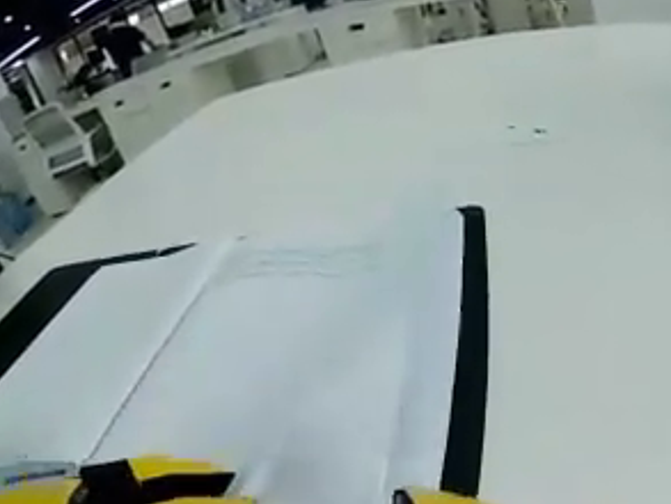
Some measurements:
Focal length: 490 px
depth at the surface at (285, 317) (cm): 29.4
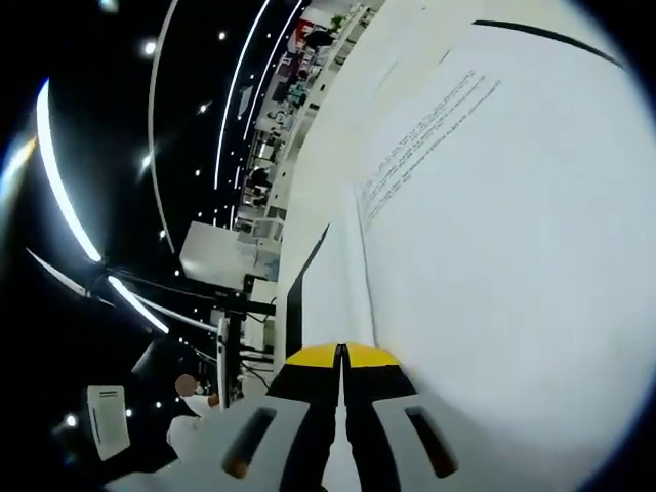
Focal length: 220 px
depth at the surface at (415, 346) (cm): 8.5
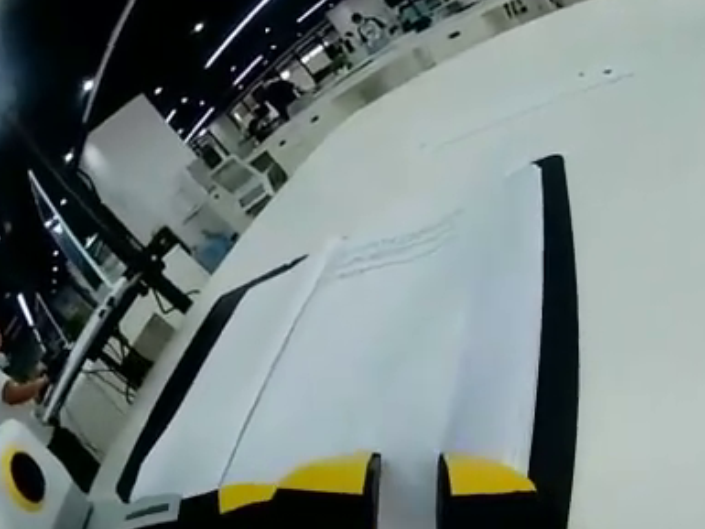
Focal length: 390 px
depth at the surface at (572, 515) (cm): 8.8
